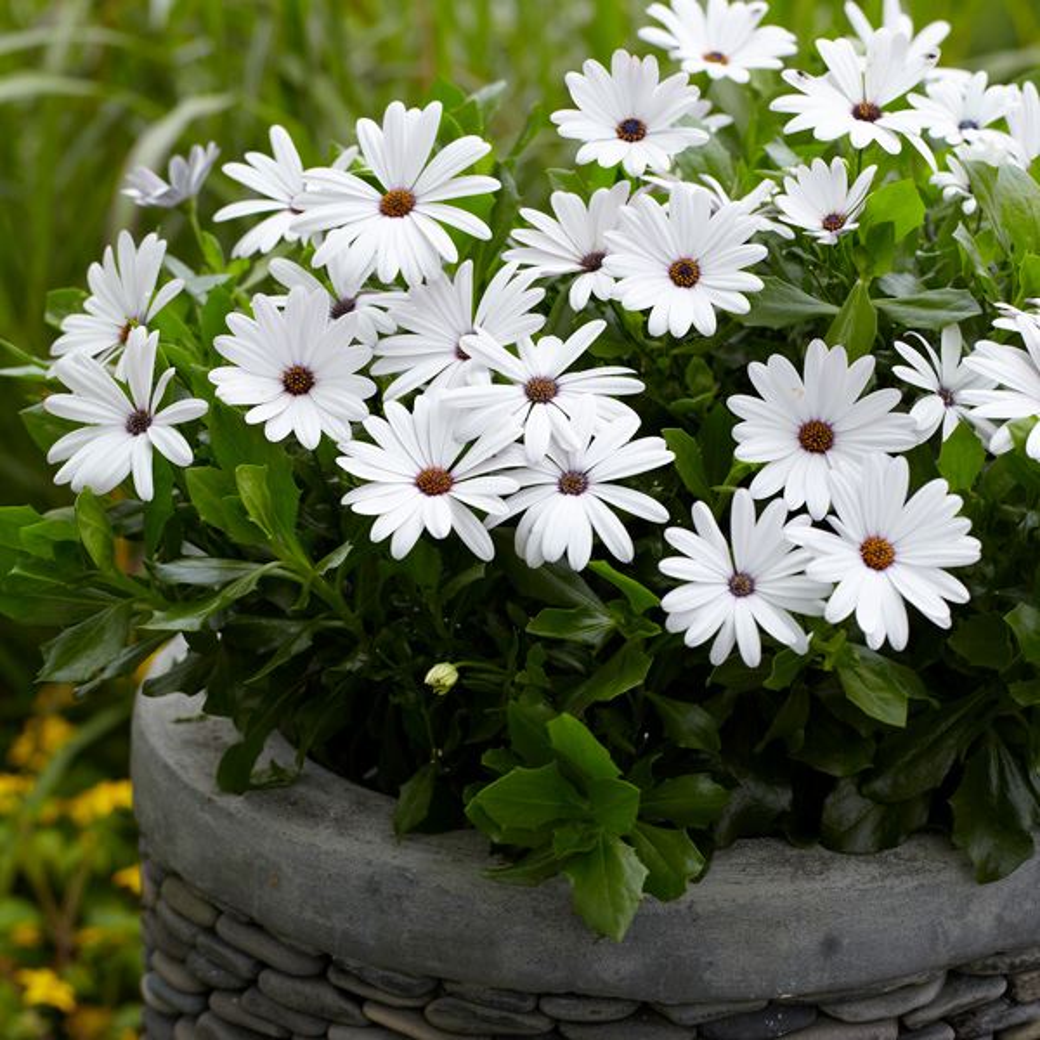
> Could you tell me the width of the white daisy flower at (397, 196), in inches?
2.8 in.
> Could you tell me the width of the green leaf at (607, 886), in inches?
0.9 in.
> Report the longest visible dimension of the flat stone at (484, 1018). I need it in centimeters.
4.4 cm.
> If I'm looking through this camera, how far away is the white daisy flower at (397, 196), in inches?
26.9 in.
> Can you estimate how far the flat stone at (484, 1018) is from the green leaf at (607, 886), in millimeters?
80 mm.
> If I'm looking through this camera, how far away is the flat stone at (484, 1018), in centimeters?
67.8 cm.
